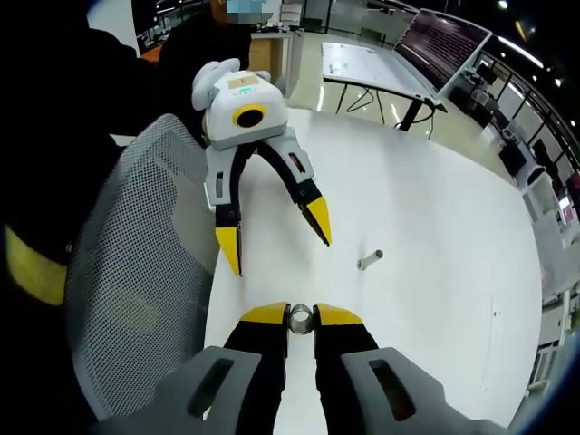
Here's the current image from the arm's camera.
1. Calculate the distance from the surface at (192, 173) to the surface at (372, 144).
367 mm
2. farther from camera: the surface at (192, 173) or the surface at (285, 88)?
The surface at (285, 88)
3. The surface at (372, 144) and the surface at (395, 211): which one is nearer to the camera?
The surface at (395, 211)
